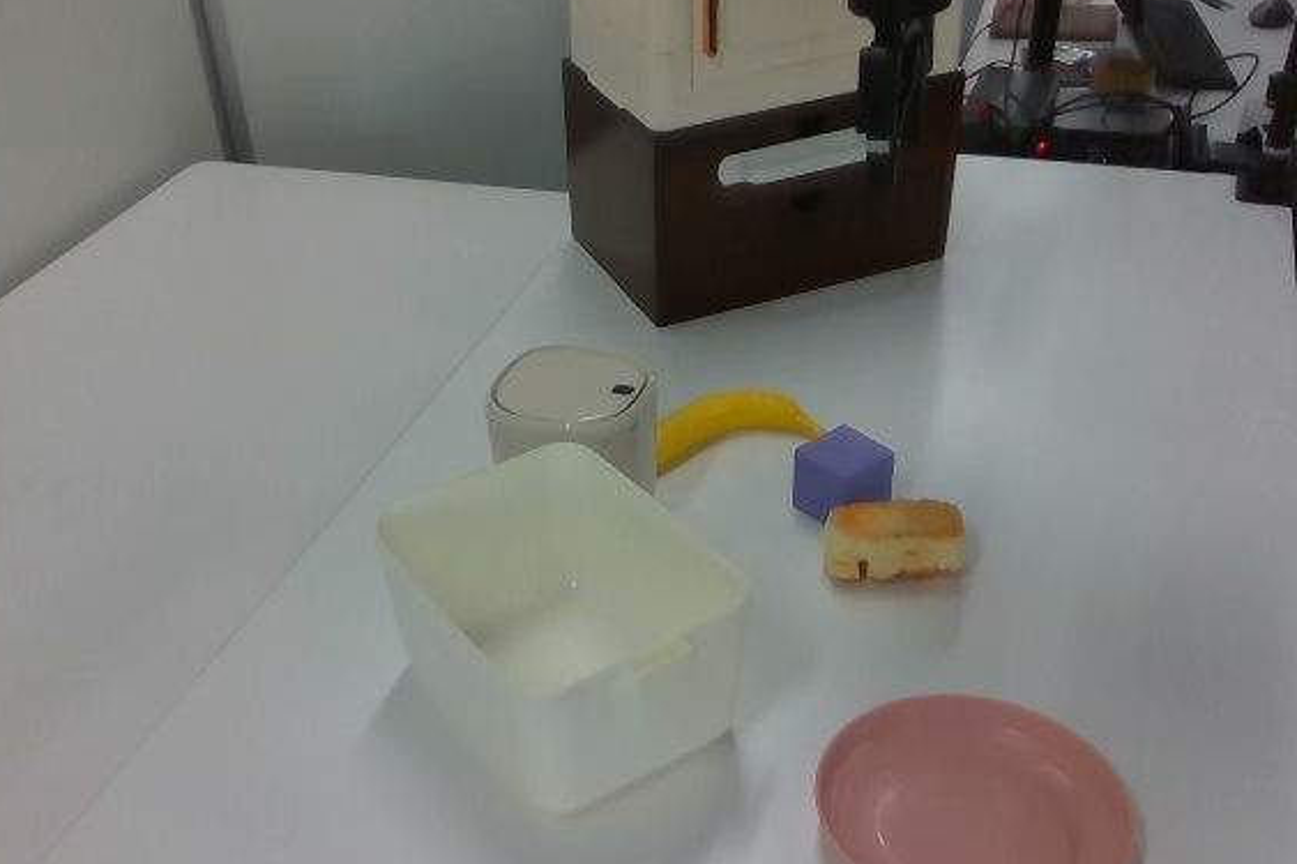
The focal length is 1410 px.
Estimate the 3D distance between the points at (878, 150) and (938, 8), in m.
0.106
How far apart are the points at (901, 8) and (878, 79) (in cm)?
5.2
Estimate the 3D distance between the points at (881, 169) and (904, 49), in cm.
8.6
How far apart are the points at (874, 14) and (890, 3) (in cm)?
1.4
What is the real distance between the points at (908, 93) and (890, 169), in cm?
5.6
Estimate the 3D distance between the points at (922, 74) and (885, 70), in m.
0.108
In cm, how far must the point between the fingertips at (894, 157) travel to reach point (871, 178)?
4.9
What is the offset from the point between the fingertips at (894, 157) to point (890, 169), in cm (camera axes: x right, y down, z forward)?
-1.4, 2.0, -4.4
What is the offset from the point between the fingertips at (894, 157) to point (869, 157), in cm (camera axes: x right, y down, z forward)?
-2.9, 1.1, -4.3
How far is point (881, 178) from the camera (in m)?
1.055
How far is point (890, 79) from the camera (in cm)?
99.5
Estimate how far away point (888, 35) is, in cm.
101.0
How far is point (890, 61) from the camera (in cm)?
98.9
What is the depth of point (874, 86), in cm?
100.4
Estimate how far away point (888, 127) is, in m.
1.011
